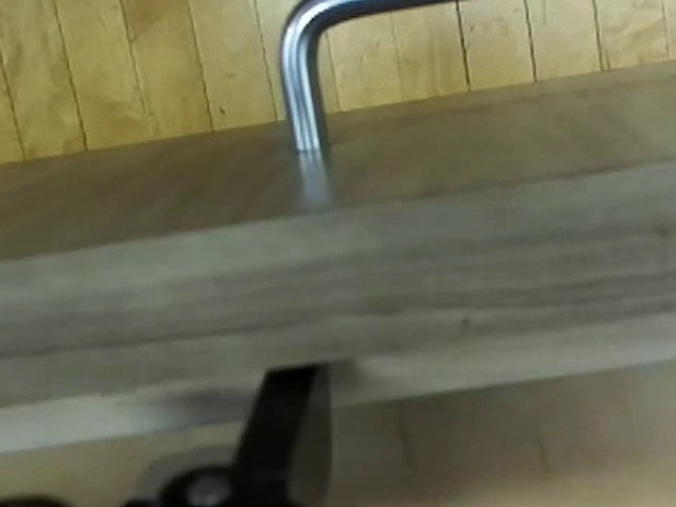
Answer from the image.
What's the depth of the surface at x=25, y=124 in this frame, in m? approximately 0.97 m
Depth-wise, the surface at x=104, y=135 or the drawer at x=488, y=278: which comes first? the drawer at x=488, y=278
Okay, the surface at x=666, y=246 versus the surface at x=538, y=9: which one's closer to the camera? the surface at x=666, y=246
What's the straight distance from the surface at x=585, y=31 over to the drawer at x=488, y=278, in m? approximately 0.81 m
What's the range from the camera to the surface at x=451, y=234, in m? approximately 0.14 m
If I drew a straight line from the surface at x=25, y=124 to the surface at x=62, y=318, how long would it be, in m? approximately 0.87 m
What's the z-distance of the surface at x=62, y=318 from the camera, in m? approximately 0.14 m
